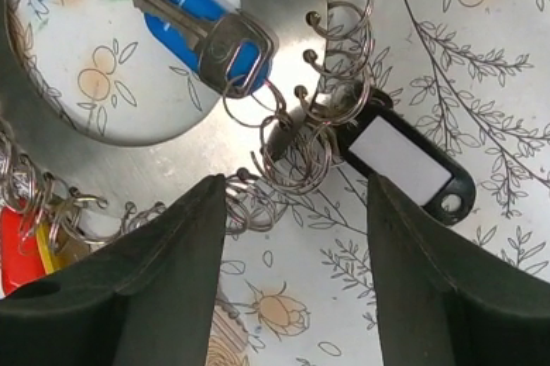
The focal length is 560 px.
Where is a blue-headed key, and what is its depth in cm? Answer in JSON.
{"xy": [222, 45], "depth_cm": 17.1}
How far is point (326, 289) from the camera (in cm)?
19.2
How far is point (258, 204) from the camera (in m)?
0.190
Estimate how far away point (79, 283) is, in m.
0.077
